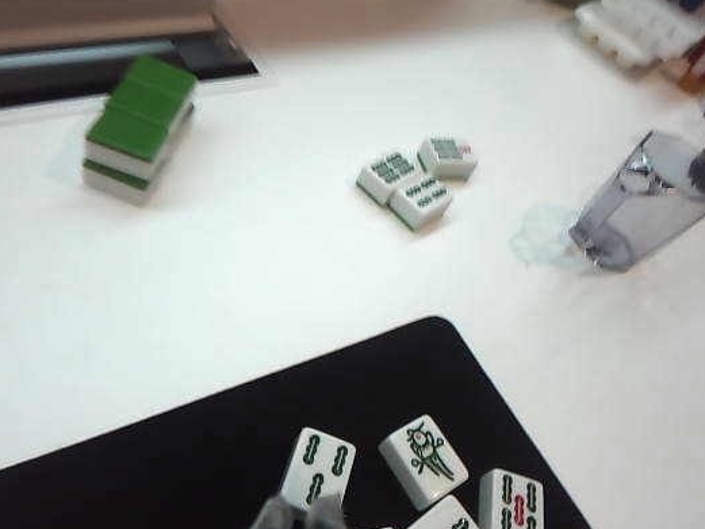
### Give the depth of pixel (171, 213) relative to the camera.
17.3 inches

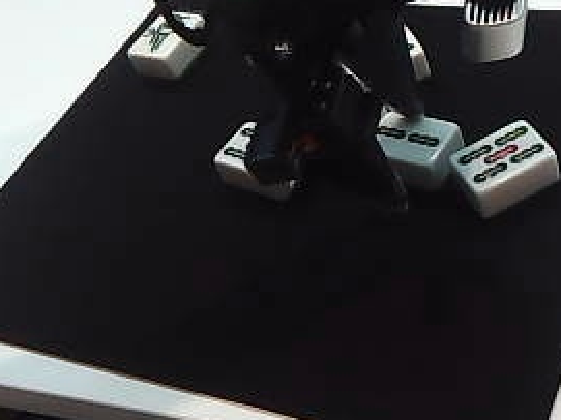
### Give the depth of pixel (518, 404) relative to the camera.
14.7 inches

